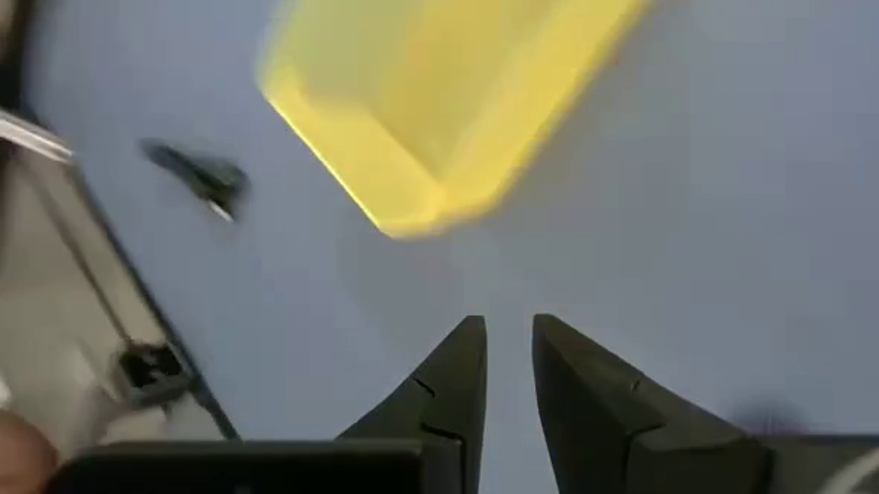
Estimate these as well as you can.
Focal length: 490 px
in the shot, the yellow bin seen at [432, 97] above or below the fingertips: above
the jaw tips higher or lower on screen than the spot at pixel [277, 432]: higher
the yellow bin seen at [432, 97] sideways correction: 0.033 metres to the left
